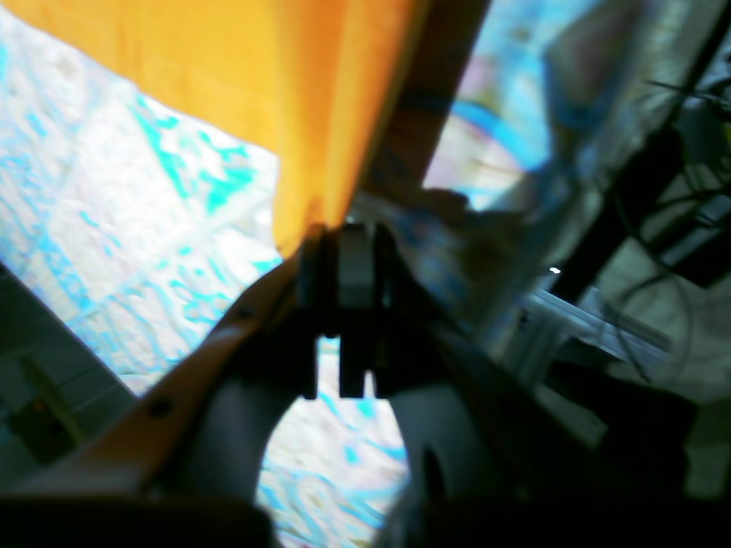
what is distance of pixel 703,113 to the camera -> 0.600 m.
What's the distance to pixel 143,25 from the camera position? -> 0.172 m.
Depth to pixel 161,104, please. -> 0.196 m.
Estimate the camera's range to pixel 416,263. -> 0.147 m.
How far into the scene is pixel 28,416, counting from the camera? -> 1.705 m.
